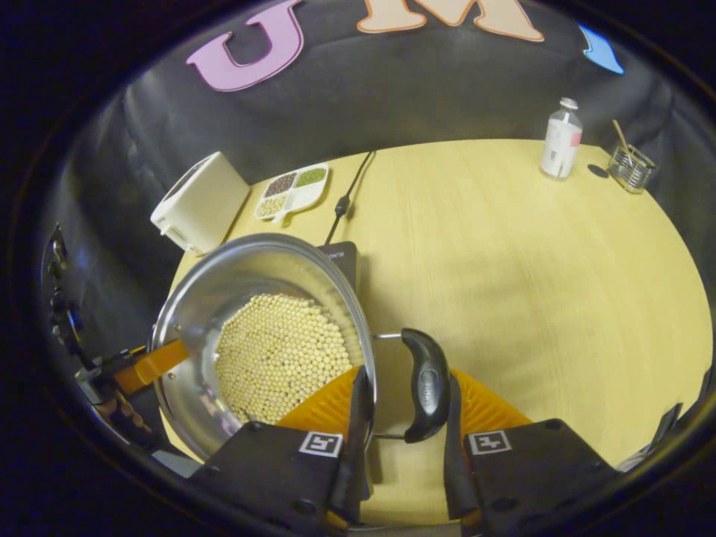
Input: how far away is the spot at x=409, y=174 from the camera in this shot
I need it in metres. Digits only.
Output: 0.413
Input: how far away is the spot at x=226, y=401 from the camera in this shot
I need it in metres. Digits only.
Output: 0.199
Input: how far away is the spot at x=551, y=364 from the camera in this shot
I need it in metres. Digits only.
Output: 0.180
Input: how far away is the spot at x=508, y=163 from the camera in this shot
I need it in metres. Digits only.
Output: 0.356
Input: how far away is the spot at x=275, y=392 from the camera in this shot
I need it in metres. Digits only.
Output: 0.191
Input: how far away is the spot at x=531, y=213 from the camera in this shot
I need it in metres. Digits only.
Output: 0.286
